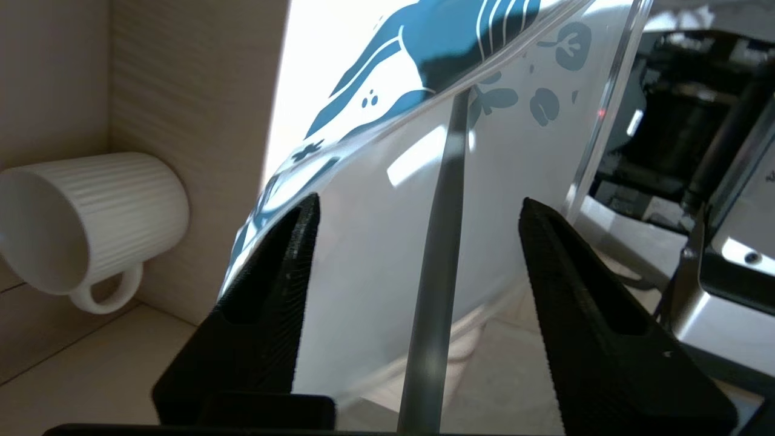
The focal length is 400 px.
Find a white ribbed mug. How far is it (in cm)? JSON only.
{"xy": [85, 218], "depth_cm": 24.8}
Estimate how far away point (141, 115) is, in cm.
32.1
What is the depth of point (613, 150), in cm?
71.4
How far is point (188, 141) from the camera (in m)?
0.318
